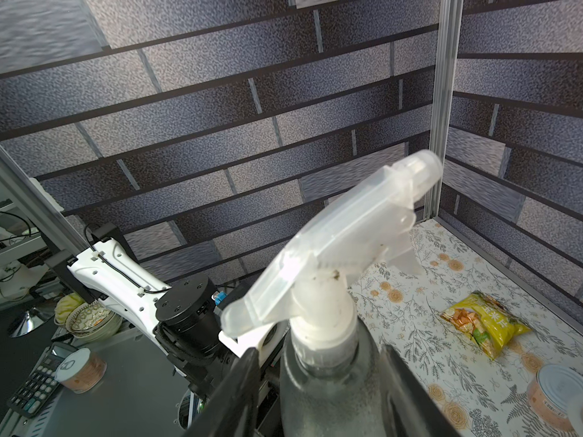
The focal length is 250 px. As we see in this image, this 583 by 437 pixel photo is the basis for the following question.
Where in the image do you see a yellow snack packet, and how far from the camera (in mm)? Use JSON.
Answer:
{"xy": [486, 326], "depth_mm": 481}

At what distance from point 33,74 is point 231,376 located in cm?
66.8

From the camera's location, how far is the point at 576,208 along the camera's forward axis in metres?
0.437

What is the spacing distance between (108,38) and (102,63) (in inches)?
1.74

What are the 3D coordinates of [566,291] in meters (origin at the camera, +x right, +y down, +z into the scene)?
(0.632, 0.156, 0.495)

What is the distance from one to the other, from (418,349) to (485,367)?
0.128 metres

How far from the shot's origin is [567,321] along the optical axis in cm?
48.1

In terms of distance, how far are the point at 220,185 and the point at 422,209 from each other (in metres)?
0.709

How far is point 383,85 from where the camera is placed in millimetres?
625

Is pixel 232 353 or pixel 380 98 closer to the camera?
pixel 232 353

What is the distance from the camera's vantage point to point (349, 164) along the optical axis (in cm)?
71.5

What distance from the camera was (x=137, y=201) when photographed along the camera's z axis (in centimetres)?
63.7

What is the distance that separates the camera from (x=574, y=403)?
12.22 inches

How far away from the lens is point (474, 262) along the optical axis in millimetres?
648

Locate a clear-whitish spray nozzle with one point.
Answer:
[341, 242]

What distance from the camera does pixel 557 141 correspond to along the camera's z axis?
43.8 centimetres

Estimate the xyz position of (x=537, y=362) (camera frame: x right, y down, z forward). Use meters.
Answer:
(0.495, 0.269, 0.437)

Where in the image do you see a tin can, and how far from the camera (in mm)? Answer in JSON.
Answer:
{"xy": [554, 393], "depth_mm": 355}

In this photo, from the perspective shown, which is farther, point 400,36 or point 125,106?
point 400,36

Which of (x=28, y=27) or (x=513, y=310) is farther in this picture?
(x=513, y=310)
